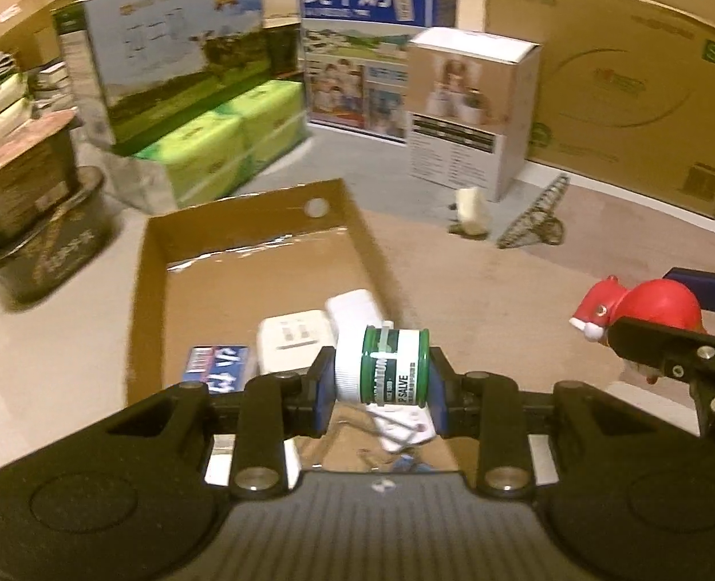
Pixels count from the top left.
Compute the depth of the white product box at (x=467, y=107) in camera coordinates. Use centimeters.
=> 43.8 cm
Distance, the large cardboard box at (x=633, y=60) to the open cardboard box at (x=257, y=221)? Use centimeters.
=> 49.9 cm
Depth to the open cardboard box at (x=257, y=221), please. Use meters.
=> 0.440 m
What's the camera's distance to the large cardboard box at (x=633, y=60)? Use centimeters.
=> 39.1 cm
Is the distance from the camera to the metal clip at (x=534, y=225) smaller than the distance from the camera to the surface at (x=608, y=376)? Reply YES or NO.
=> NO
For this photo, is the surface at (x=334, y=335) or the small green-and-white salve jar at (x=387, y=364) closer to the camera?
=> The small green-and-white salve jar at (x=387, y=364)
